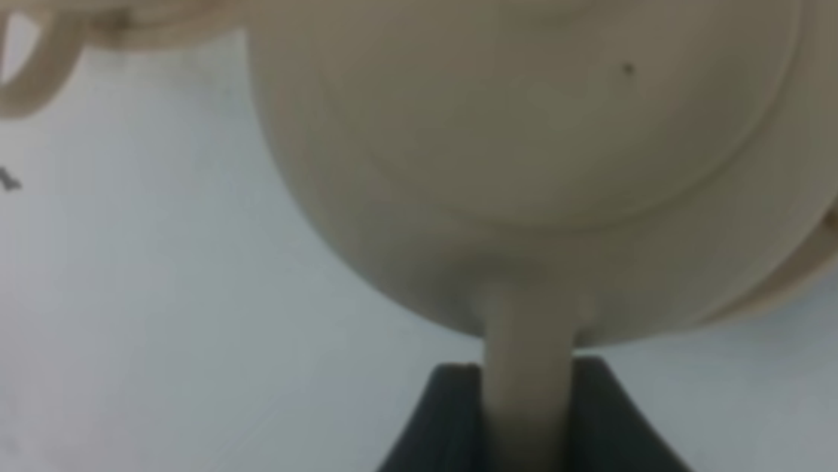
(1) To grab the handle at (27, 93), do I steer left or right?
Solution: Left!
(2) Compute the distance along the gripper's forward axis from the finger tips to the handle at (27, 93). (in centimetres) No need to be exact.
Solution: 5 cm more.
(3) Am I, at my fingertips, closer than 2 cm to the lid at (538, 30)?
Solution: Nope
